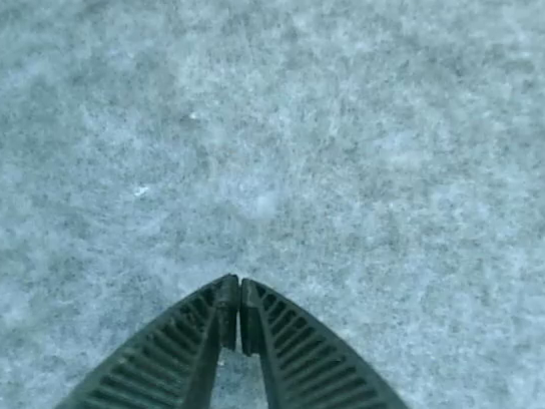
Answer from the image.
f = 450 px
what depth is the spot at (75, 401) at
77 mm
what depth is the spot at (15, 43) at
152 mm
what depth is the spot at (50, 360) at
136 mm
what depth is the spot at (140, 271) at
138 mm
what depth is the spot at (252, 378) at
131 mm
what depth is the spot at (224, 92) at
144 mm
